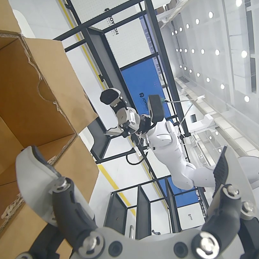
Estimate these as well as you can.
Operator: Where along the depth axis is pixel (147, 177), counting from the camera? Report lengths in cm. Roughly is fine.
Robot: 371 centimetres
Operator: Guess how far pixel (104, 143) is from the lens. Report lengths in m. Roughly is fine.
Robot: 1.36 metres
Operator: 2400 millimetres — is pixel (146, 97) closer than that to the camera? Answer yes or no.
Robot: No
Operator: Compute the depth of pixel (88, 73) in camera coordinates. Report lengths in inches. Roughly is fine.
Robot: 107 inches
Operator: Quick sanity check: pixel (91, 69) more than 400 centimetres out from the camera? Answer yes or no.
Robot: No
